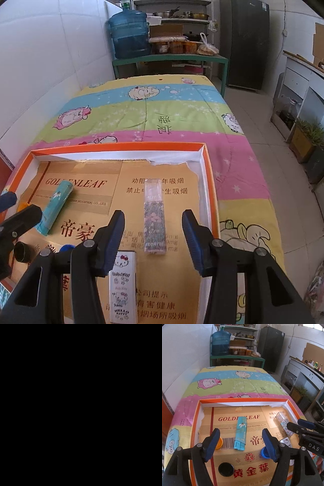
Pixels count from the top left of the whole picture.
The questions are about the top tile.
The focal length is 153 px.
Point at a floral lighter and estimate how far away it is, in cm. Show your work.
Location: (155, 221)
Opposite edges: (144, 216), (164, 216)
Size in the image = 164 − 144 = 20 px
True size ≈ 1.9 cm
Distance = focal length × true size / size in the image = 153 × 1.9 / 20 = 14.5 cm
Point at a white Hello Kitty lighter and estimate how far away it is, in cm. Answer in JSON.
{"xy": [123, 287], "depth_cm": 10.8}
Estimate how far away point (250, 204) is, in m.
0.160
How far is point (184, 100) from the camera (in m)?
0.331
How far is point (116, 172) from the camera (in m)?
0.205
